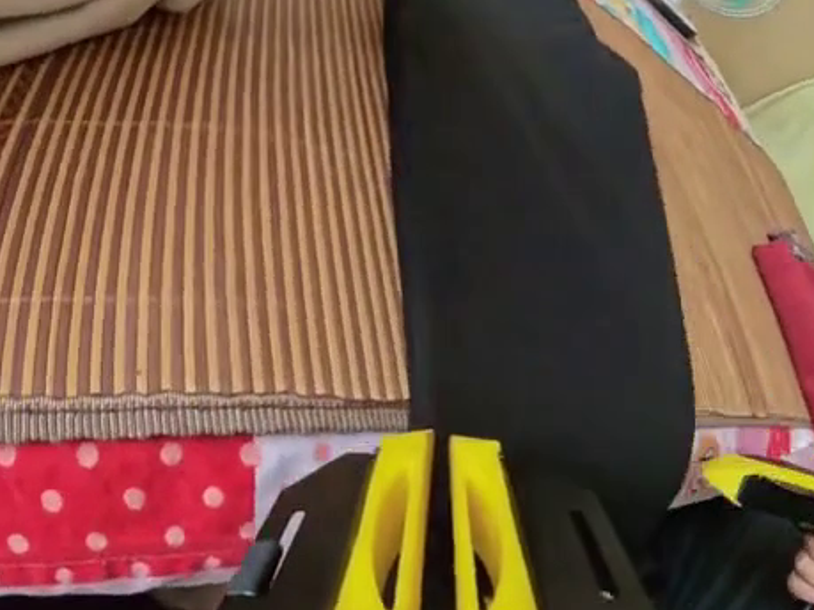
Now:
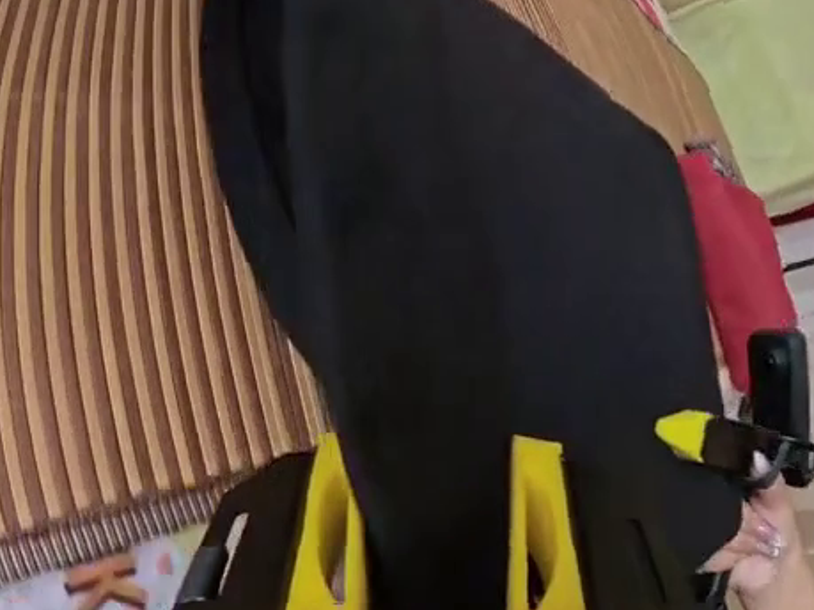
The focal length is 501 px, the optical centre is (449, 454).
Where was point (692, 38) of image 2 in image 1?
[768, 131]
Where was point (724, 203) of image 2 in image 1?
[803, 283]
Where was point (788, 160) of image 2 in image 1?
out of view
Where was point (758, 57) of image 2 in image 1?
out of view
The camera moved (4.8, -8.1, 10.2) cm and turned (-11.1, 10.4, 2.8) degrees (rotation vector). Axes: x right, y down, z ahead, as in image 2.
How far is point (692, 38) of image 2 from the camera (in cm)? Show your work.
Match in image 1: (768, 131)
Lens distortion: too large to triangulate
Depth by eye ~ 137.8 cm
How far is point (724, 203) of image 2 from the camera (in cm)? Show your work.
Match in image 1: (803, 283)
Lens distortion: too large to triangulate
Depth by eye ~ 50.8 cm
